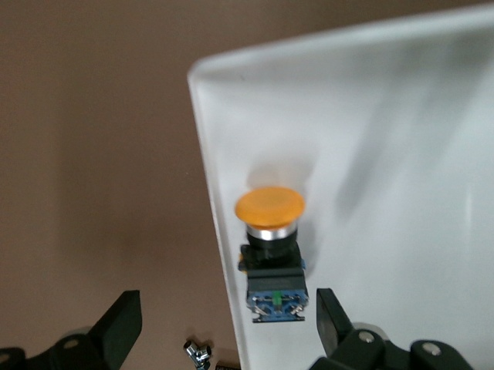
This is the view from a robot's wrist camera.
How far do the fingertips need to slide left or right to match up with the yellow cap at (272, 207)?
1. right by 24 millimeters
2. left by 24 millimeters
1. right by 24 millimeters
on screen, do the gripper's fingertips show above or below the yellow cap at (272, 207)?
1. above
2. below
2. below
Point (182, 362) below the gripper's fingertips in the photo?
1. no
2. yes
2. yes
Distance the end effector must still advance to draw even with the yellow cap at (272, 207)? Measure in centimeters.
0.9 centimeters
